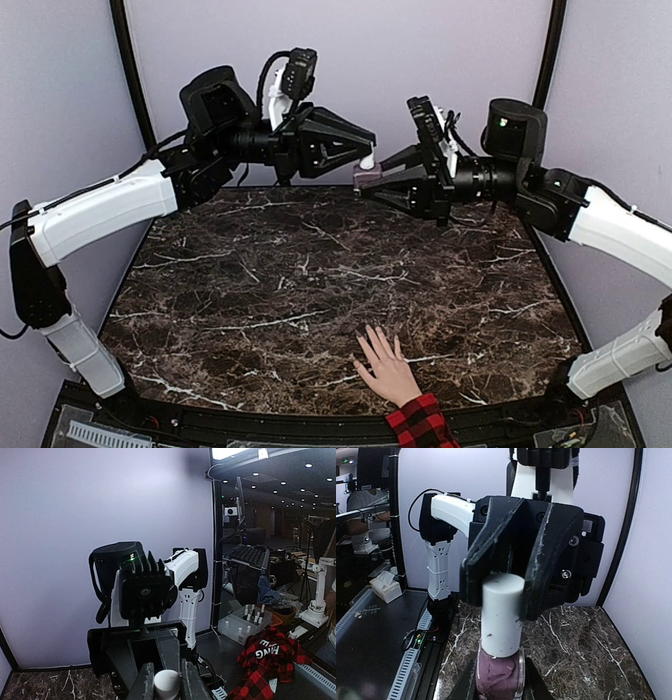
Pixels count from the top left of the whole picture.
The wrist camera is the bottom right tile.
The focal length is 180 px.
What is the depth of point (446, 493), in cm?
36.6
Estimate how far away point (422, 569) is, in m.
0.779
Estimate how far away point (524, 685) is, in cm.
6.5
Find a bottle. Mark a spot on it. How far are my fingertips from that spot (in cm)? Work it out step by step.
Where the fingertips would meet: at (499, 665), depth: about 9.4 cm
Bottle: at (500, 642), depth: about 6.5 cm
Forward = object depth - fingertip depth = 6.5 - 9.4 = -2.9 cm
Right of the fingertips: about 0.0 cm
Down from the fingertips: about -2.6 cm
Total distance = sqrt(forward^2 + right^2 + down^2) = sqrt((-2.9)^2 + 0.0^2 + (-2.6)^2) = 3.9 cm
